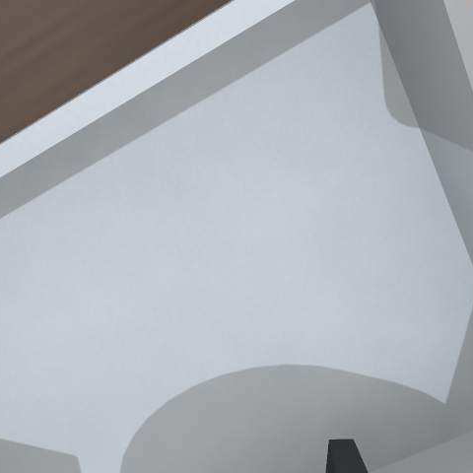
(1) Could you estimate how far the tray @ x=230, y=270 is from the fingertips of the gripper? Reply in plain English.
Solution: I estimate 2.3 inches.
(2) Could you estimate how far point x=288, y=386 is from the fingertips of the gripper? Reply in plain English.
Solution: I estimate 1.7 inches.
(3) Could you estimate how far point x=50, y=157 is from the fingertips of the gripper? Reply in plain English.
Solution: I estimate 3.2 inches.
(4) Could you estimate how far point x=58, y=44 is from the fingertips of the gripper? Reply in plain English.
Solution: I estimate 4.0 inches.
